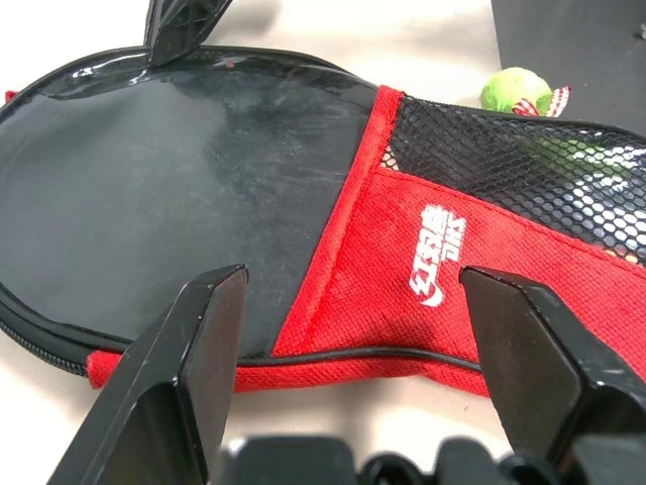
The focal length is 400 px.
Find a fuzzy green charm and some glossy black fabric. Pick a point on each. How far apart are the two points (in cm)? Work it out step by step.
Fuzzy green charm: at (512, 85), depth ≈ 20.7 cm
Glossy black fabric: at (146, 179), depth ≈ 15.9 cm
Gap across the image ≈ 18.0 cm
Depth gap = 20.7 − 15.9 = 4.8 cm
Distance = √(gap across the image² + depth gap²) = √(18.0² + 4.8²) = 18.6 cm
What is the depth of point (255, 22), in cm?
25.2
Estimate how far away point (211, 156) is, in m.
0.167
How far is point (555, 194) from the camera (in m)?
0.142
